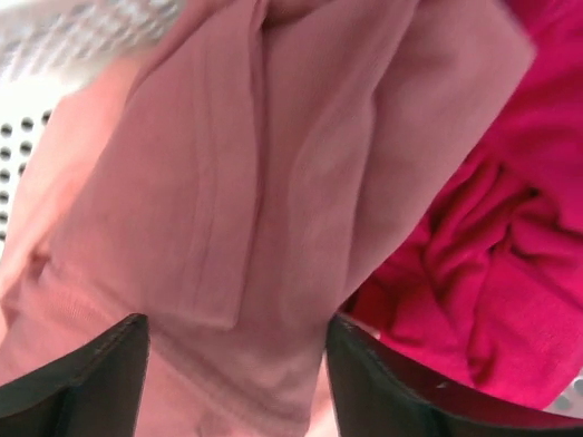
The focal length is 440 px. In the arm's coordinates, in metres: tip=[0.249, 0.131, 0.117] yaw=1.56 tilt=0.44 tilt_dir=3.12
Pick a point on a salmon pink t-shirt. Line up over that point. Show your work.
Salmon pink t-shirt: at (237, 190)
Going straight down, the gripper lands at: (234, 324)
Error right in the picture ≈ 0.001 m
Error up in the picture ≈ 0.047 m
Picture right, in the arm's axes = (cos(yaw), sin(yaw)) = (cos(1.56), sin(1.56)) = (0.011, 1.000)
Picture up, in the arm's axes = (-sin(yaw), cos(yaw)) = (-1.000, 0.011)
Move = error right * picture right + error up * picture up = 0.001 * (0.011, 1.000) + 0.047 * (-1.000, 0.011) = (-0.047, 0.002) m
New position = tip + move = (0.249, 0.131) + (-0.047, 0.002) = (0.202, 0.133) m
Length of the move = sqrt((-0.047)^2 + 0.002^2) = 0.047 m
Lined up to begin with (within 0.02 m)? 0.047 >= 0.02, so no
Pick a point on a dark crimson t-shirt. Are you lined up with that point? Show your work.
Dark crimson t-shirt: at (493, 268)
Going straight down, the gripper lands at: (234, 324)
Error right in the picture ≈ 0.103 m
Error up in the picture ≈ 0.007 m
Picture right, in the arm's axes = (cos(yaw), sin(yaw)) = (cos(1.56), sin(1.56)) = (0.011, 1.000)
Picture up, in the arm's axes = (-sin(yaw), cos(yaw)) = (-1.000, 0.011)
Move = error right * picture right + error up * picture up = 0.103 * (0.011, 1.000) + 0.007 * (-1.000, 0.011) = (-0.006, 0.103) m
New position = tip + move = (0.249, 0.131) + (-0.006, 0.103) = (0.243, 0.234) m
Length of the move = sqrt((-0.006)^2 + 0.103^2) = 0.103 m
Lined up (within 0.02 m)? 0.103 >= 0.02, so no
